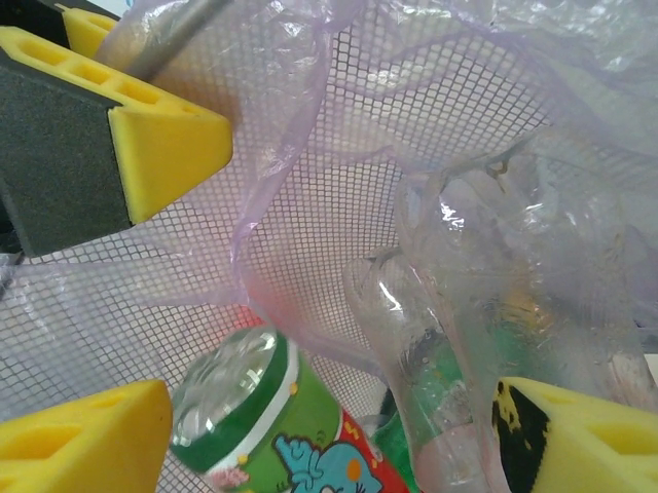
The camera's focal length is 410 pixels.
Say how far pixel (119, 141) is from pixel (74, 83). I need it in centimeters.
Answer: 1.8cm
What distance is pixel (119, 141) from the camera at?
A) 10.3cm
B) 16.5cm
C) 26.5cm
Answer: A
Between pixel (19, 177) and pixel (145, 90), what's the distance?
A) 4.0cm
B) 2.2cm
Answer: A
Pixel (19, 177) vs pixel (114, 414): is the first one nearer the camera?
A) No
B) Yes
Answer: A
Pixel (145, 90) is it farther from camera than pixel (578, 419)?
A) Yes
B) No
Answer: A
